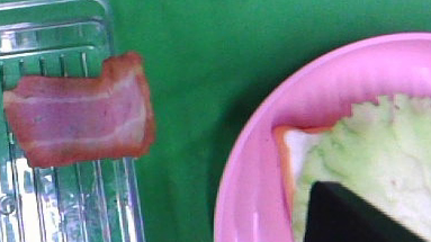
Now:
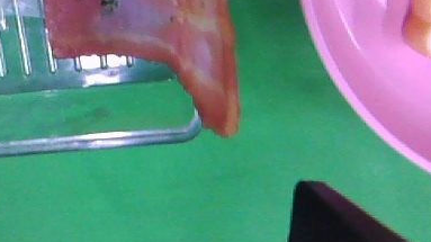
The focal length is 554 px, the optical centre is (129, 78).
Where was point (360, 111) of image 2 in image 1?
out of view
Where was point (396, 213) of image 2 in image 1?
out of view
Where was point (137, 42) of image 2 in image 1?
out of view
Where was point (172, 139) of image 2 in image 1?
out of view
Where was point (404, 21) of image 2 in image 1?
out of view
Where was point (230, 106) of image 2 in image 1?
out of view
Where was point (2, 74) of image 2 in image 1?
out of view
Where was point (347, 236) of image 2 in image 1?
on the gripper
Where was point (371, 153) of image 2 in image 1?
out of view
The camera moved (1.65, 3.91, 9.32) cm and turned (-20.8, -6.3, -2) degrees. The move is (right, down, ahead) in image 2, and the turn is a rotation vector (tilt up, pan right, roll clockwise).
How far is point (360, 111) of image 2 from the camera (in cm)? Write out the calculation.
Match in image 1: out of view, so can't triangulate
Depth by eye: about 19.8 cm
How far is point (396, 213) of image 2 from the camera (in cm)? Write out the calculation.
Match in image 1: out of view, so can't triangulate
Depth by eye: about 24.3 cm
